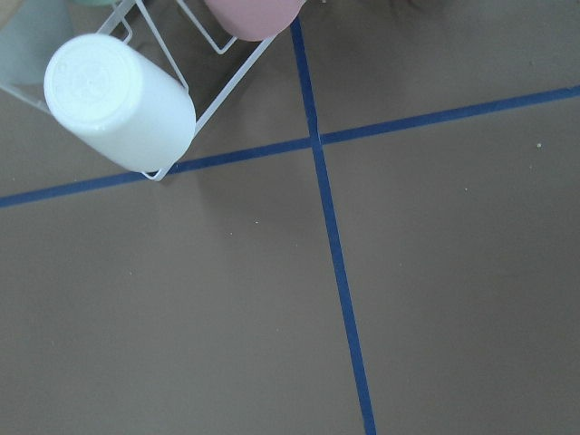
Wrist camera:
Operator: What's the distance from my viewpoint to the surface at <502, 240>? A rough figure will do.
Robot: 38 centimetres
Operator: What's the distance from my viewpoint to the surface at <283, 91>? A rough figure will do.
Robot: 39 centimetres
Operator: What's the distance from my viewpoint to the surface at <449, 352>? A rough figure will do.
Robot: 38 centimetres
Operator: What's the distance from my viewpoint to the surface at <145, 149>? A rough figure will do.
Robot: 27 centimetres
Operator: What's the distance from my viewpoint to the surface at <237, 95>? A rough figure will do.
Robot: 40 centimetres
Operator: What's the distance from my viewpoint to the surface at <369, 47>? A rough figure will do.
Robot: 39 centimetres
Operator: depth from camera for the surface at <208, 314>
A rough figure will do.
Robot: 39 centimetres
